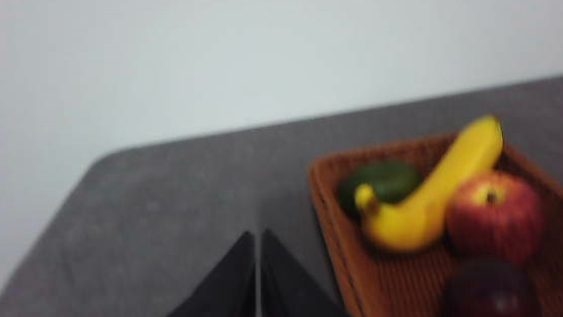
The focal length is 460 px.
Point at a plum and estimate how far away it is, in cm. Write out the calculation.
Position in the image: (492, 313)
Edge pixels: (437, 313), (541, 313)
Apparent size = 541 - 437 = 104 px
Actual size ~ 6.2 cm
Distance = focal length * actual size / apparent size = 460 * 6.2 / 104 = 27.4 cm
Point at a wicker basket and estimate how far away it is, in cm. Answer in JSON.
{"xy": [383, 295], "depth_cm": 36.1}
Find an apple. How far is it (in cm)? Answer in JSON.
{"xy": [496, 217], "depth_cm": 33.5}
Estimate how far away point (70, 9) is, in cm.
67.6
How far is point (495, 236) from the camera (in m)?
0.334
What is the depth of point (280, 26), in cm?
70.6
